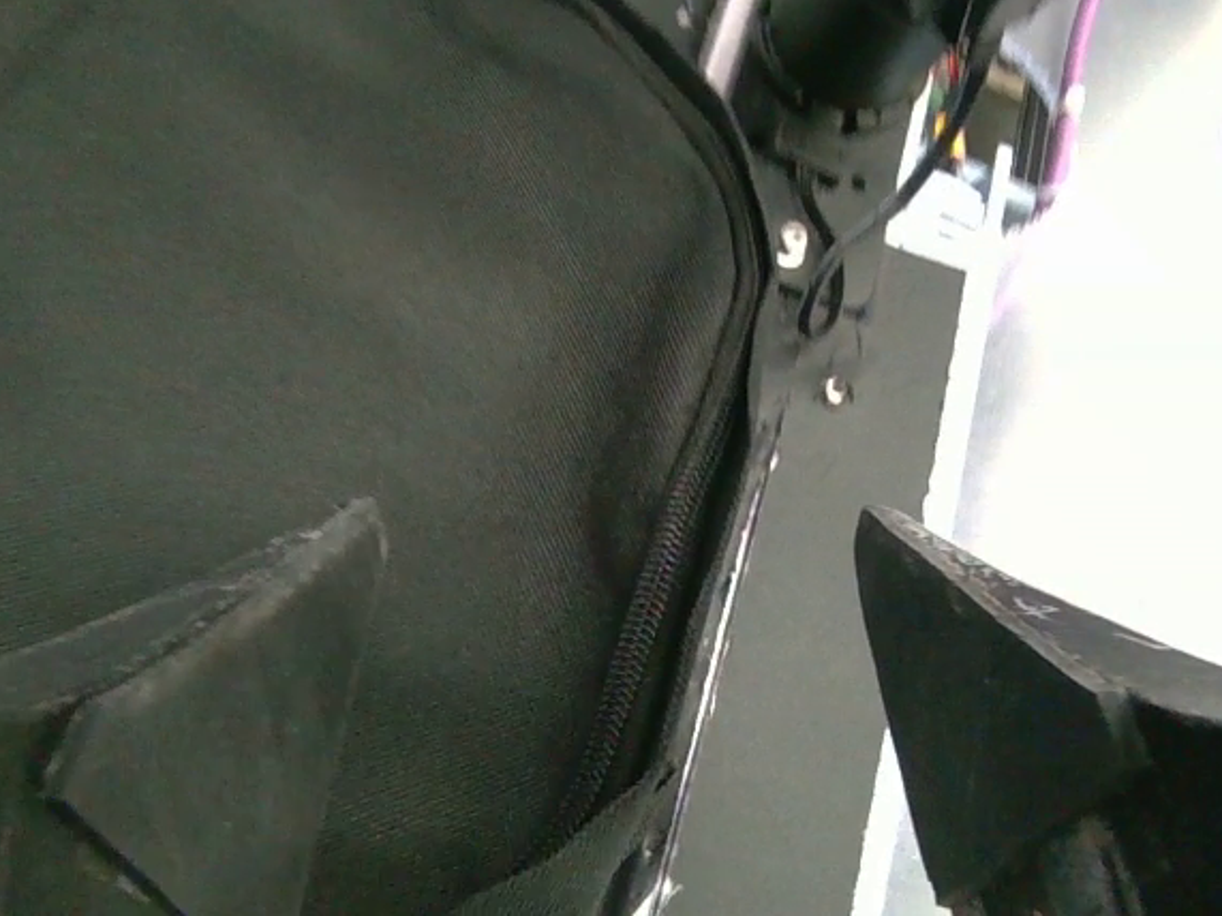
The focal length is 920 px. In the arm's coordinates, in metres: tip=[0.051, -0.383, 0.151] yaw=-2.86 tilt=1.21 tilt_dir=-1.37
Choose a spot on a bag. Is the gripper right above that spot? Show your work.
Bag: pixel (234, 232)
Where the gripper would land: (564, 568)
Offset right in the image ≈ -0.073 m
Offset up in the image ≈ 0.070 m
Image right, in the arm's axes = (cos(yaw), sin(yaw)) = (cos(-2.86), sin(-2.86)) = (-0.961, -0.278)
Image up, in the arm's axes = (-sin(yaw), cos(yaw)) = (0.278, -0.961)
Move = offset right · image right + offset up · image up = -0.073 · (-0.961, -0.278) + 0.070 · (0.278, -0.961) = (0.090, -0.047) m
New position = tip + move = (0.051, -0.383) + (0.090, -0.047) = (0.141, -0.430) m
Length of the move = √(0.090² + (-0.047)²) = 0.102 m
Lined up (within 0.02 m)? 0.102 ≥ 0.02, so no
